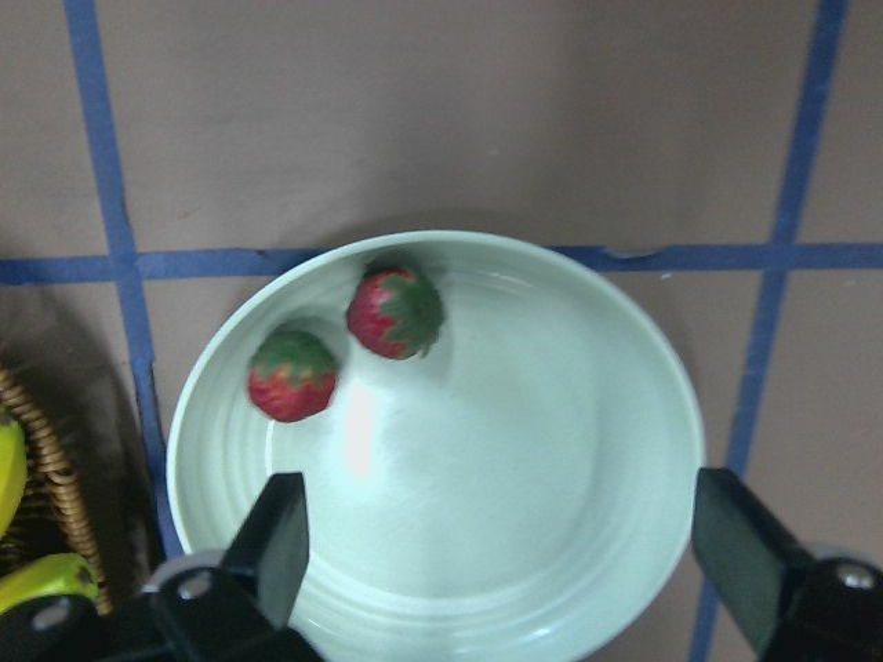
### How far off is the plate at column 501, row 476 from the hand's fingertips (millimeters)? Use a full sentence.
The plate is located 100 mm from the end effector's fingertips.

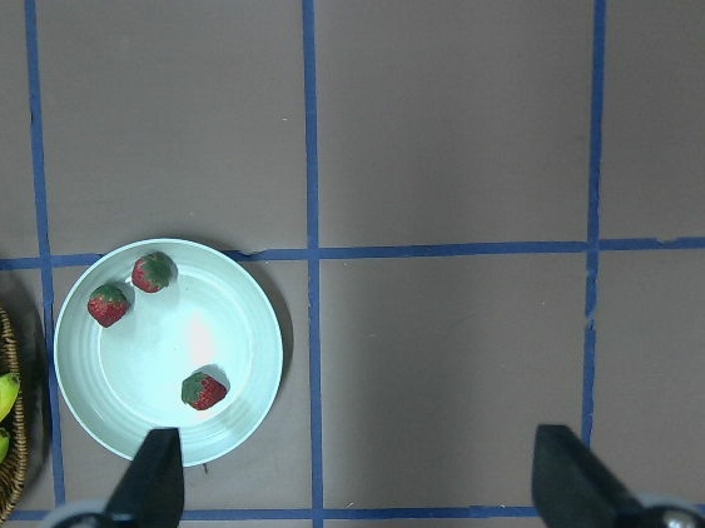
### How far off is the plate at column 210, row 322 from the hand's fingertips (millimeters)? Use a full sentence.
The plate is located 366 mm from the end effector's fingertips.

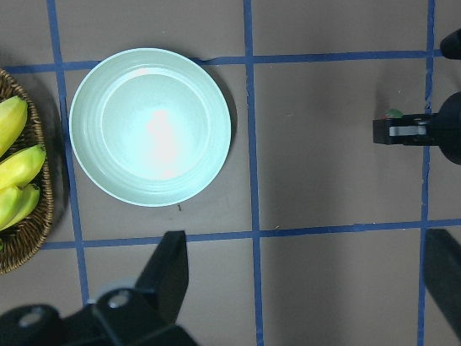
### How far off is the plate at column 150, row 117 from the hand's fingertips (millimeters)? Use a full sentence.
The plate is located 390 mm from the end effector's fingertips.

